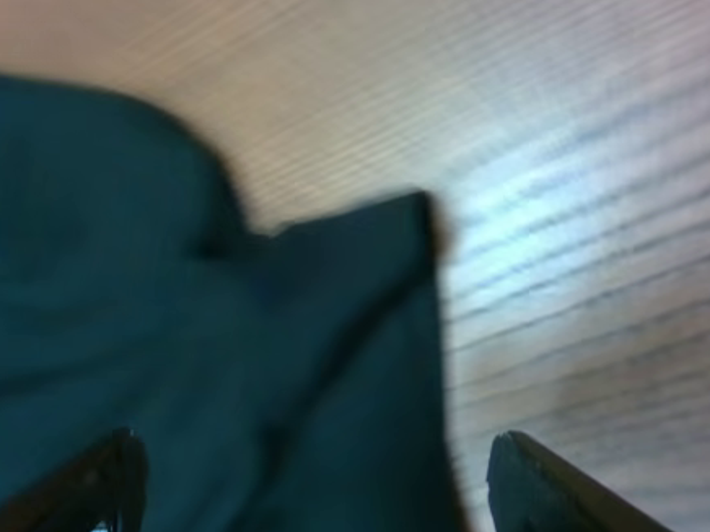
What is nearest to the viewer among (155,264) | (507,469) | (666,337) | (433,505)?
(507,469)

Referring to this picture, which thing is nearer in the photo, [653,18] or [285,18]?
[653,18]

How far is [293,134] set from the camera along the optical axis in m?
0.225

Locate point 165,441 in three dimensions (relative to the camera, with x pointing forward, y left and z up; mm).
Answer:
(248, 92, -85)

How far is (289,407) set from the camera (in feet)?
0.737

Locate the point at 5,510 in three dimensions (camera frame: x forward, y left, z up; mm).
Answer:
(60, 42, -29)

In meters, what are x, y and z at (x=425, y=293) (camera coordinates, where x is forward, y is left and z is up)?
(0.204, -0.027, -0.011)

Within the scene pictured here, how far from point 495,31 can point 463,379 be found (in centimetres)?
12.8

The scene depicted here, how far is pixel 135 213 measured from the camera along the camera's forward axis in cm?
25.2

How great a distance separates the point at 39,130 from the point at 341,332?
21.0 cm

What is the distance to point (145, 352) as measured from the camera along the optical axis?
0.254 m

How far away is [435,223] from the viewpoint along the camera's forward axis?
203mm

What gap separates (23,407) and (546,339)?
276mm

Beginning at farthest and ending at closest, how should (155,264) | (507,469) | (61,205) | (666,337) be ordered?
(61,205)
(155,264)
(666,337)
(507,469)

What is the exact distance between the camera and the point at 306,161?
22.3 centimetres

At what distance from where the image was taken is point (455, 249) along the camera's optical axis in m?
0.200

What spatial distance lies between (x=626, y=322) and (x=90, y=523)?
0.548 feet

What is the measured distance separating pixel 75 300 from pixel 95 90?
0.366 feet

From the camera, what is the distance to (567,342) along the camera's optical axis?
0.611ft

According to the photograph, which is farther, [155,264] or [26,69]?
[26,69]

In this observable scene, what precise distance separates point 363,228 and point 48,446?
0.218m

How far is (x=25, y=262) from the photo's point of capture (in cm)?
28.0

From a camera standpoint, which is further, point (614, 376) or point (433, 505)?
point (433, 505)
